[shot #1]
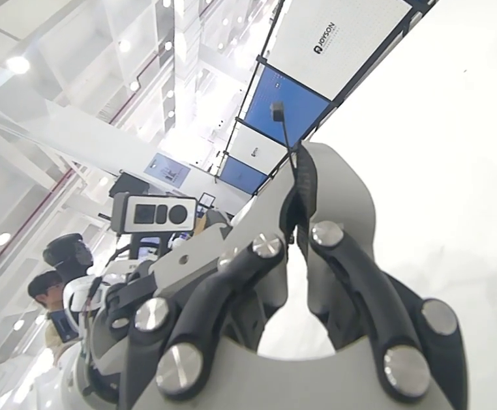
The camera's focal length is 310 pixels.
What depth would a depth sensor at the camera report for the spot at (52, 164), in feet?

25.3ft

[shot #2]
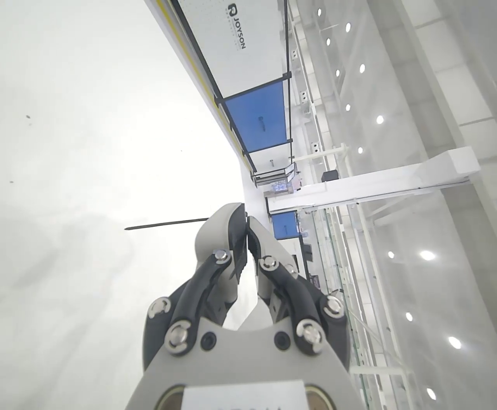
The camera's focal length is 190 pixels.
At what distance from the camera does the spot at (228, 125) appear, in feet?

8.6ft

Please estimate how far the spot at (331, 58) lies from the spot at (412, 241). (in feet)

15.7ft

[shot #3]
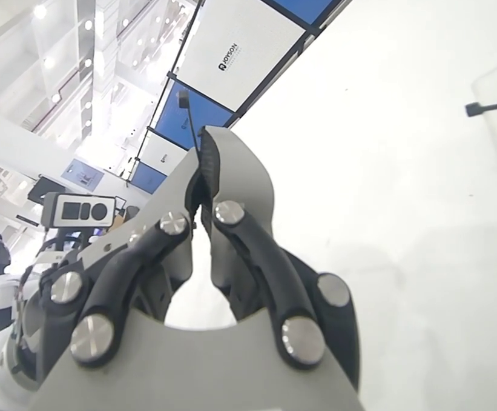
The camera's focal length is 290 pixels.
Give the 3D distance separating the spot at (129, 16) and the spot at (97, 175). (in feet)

16.4ft

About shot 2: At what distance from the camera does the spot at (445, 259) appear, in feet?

8.6ft

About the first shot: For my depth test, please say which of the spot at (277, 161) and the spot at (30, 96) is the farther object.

the spot at (30, 96)

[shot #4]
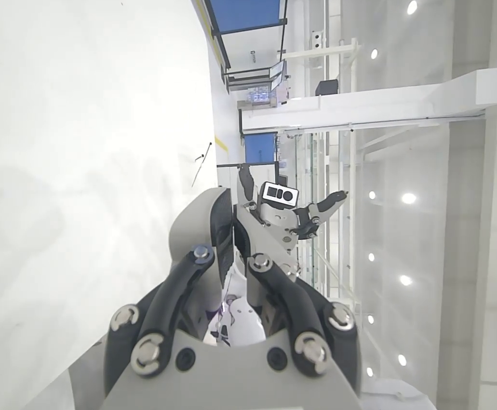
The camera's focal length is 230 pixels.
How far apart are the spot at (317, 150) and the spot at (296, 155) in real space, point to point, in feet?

1.6ft

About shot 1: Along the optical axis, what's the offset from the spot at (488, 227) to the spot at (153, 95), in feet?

25.8ft

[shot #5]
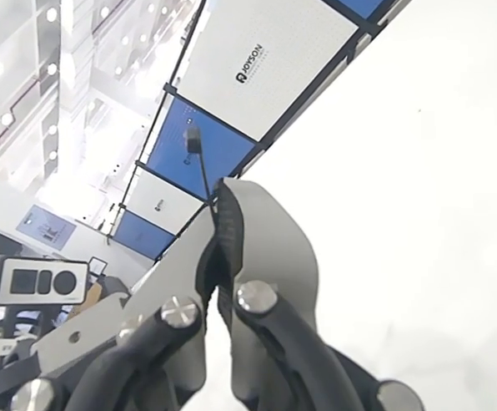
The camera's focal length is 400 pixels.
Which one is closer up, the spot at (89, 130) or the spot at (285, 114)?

the spot at (285, 114)

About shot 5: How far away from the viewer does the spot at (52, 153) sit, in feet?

25.1ft

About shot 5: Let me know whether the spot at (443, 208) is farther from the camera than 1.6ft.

no

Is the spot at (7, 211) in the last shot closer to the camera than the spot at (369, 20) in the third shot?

no

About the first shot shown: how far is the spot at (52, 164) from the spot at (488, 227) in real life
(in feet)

29.2ft

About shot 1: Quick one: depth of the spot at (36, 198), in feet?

25.6ft

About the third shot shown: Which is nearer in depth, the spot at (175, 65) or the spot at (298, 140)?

the spot at (298, 140)

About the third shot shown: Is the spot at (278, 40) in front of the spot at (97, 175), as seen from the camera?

yes

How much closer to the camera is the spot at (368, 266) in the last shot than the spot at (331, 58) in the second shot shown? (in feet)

13.8ft

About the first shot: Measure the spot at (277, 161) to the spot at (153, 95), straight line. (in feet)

16.2ft

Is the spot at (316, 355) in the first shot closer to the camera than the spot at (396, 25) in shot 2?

yes

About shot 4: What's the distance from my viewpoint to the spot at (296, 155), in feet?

17.3ft

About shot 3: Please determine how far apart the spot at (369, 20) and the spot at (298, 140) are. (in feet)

0.6ft

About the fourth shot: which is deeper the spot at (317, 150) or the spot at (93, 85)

the spot at (317, 150)

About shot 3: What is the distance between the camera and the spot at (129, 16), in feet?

21.8ft

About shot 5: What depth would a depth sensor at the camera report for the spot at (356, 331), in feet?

0.8ft

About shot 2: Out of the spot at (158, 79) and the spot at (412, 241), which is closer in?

the spot at (158, 79)

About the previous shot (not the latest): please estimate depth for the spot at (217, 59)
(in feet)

9.6ft

